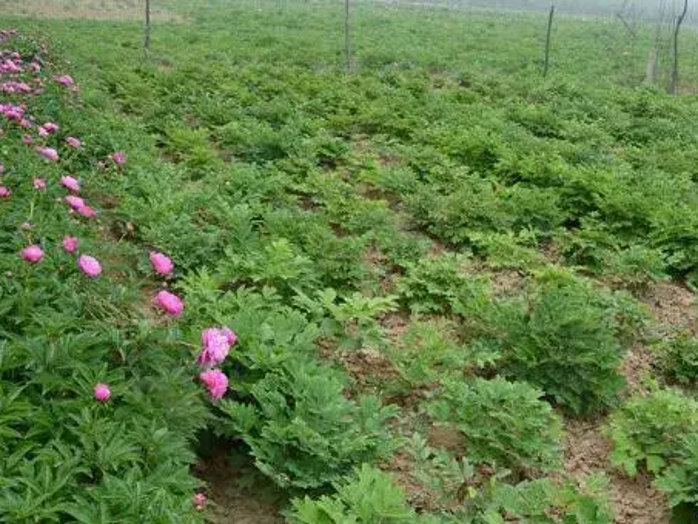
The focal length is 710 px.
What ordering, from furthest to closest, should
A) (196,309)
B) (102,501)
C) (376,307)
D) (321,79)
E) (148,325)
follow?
(321,79)
(376,307)
(196,309)
(148,325)
(102,501)

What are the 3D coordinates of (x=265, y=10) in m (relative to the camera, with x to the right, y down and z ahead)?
(-3.63, -10.98, 30.79)

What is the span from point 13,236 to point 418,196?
3837mm

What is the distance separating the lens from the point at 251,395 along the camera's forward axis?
3308 mm

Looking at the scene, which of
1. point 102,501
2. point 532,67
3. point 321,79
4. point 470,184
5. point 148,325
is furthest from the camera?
point 532,67

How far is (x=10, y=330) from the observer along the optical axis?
2.82 m

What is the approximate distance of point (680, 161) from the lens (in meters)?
8.64

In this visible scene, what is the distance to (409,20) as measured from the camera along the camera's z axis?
1161 inches

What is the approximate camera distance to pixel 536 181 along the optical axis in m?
7.44

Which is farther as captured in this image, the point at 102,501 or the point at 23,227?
the point at 23,227

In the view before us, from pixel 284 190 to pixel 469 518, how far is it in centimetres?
429

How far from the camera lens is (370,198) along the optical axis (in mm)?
7125

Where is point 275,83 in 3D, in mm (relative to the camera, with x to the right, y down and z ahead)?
(-1170, -2810, 11160)

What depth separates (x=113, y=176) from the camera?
5700mm

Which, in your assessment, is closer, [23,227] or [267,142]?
[23,227]

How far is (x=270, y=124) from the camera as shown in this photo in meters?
9.12

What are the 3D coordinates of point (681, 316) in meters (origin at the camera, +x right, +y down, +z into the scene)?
(2.42, 0.40, 5.34)

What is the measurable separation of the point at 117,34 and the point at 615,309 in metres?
17.0

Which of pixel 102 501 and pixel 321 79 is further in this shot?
pixel 321 79

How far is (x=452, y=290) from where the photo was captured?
16.3ft

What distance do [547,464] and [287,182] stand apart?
13.0ft

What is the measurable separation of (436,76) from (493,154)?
7197 millimetres

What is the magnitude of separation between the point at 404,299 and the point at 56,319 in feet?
9.09
